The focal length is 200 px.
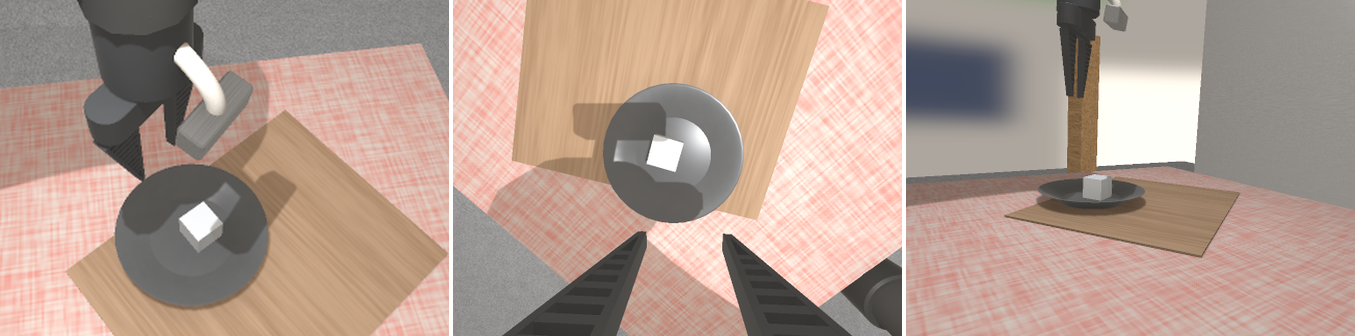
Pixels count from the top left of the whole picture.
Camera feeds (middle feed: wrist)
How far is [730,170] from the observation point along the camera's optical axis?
257 mm

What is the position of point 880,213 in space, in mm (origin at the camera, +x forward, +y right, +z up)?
(279, 280, -64)

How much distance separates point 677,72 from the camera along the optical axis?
0.830ft

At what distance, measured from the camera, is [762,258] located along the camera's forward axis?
297 mm

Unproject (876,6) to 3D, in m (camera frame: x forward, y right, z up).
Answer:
(0.236, 0.232, 0.189)

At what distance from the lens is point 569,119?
268mm

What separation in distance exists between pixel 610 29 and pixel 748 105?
19.5 cm

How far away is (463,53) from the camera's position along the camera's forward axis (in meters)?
0.260

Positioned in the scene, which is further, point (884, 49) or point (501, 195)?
point (501, 195)

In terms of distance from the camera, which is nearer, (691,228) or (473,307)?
(691,228)

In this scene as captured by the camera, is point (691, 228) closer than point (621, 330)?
Yes

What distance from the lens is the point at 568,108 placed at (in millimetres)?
265

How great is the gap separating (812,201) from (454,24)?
0.521 m

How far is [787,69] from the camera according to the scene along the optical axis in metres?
0.248

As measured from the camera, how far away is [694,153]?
266 millimetres

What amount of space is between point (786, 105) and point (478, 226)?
1622mm

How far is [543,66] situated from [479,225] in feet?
4.578

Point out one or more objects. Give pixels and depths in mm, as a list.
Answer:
- plate (697,162): 268 mm
- block (664,152): 232 mm
